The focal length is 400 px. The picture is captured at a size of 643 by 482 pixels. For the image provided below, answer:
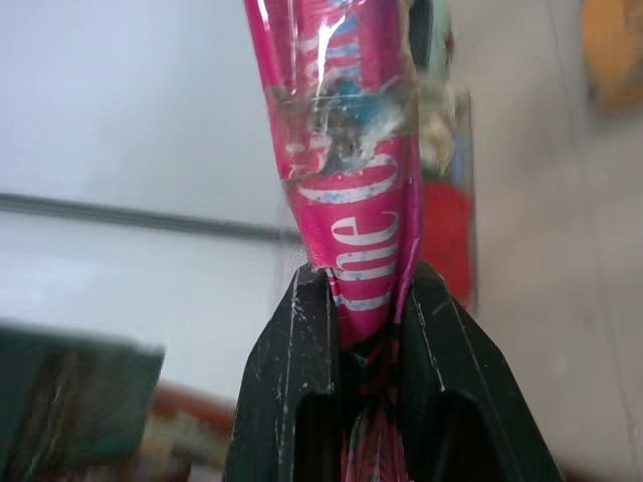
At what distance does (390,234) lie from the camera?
65 millimetres

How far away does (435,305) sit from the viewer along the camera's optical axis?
2.63 inches

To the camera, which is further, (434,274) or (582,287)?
(582,287)

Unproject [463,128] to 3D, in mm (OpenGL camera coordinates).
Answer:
(175, 141, -486)

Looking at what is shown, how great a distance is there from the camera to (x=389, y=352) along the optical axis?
0.072m

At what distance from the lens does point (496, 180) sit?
0.438m

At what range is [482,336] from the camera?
64 millimetres

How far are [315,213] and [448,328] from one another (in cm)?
2.8

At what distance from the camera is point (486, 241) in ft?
1.453

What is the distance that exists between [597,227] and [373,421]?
1.101 feet

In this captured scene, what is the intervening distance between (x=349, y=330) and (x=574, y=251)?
346 millimetres

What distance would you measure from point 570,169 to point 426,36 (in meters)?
0.299

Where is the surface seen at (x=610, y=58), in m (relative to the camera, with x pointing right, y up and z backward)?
(0.226, 0.144, -0.307)

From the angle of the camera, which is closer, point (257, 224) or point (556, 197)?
point (556, 197)

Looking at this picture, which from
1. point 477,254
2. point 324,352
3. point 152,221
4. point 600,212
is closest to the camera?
point 324,352

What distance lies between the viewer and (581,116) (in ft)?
1.141

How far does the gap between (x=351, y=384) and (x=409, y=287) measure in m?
0.020

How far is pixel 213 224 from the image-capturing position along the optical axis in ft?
2.584

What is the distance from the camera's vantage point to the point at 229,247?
2.592 feet

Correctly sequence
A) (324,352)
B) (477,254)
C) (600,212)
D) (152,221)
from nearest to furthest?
(324,352) < (600,212) < (477,254) < (152,221)

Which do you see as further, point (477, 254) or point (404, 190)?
point (477, 254)

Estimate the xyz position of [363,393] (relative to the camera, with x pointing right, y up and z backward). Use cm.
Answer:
(0.8, -2.8, -7.2)

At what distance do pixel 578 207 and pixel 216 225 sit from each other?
621 millimetres
